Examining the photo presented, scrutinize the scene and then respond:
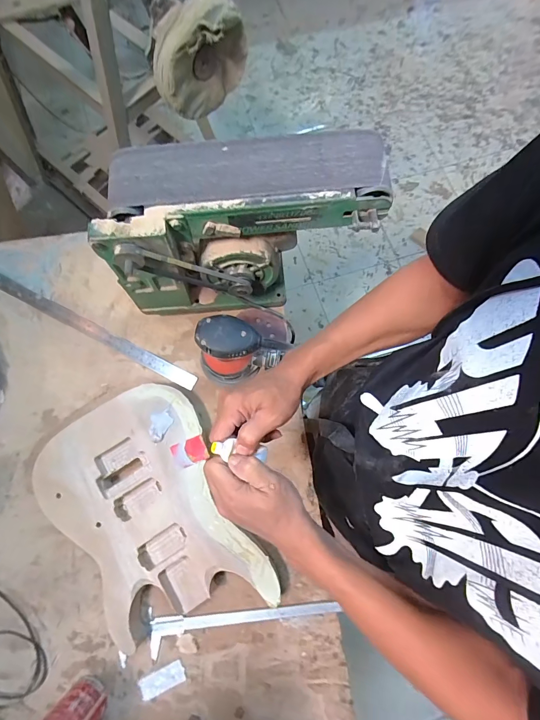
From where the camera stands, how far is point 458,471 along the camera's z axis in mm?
260

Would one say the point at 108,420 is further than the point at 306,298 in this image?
No

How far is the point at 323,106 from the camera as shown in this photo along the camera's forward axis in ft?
6.032

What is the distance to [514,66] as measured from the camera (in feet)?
6.641

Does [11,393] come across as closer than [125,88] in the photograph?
Yes

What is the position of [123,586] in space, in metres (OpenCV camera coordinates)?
(-0.237, 0.365, 0.540)

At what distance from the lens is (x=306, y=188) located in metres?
0.491

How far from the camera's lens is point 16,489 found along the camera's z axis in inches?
24.61

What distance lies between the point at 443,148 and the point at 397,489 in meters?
2.076

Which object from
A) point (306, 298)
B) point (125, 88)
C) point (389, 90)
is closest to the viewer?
point (125, 88)

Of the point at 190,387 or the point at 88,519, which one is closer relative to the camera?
the point at 88,519

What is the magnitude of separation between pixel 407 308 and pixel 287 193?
0.757 feet

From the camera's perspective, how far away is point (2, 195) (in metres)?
1.117

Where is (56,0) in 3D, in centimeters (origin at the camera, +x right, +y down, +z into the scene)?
(-66.5, -111.6, 109.0)

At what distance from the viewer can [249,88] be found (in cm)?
178.0

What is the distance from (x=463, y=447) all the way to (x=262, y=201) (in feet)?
1.295

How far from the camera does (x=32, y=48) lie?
3.258 feet

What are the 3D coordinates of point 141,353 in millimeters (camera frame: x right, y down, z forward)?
(-261, -11, 694)

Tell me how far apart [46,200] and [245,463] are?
1.762 meters

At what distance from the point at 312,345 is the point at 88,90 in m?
1.117

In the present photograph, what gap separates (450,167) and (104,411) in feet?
6.428

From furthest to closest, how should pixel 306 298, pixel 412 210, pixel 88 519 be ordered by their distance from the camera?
pixel 412 210
pixel 306 298
pixel 88 519

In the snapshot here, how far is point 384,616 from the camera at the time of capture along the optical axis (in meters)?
0.315
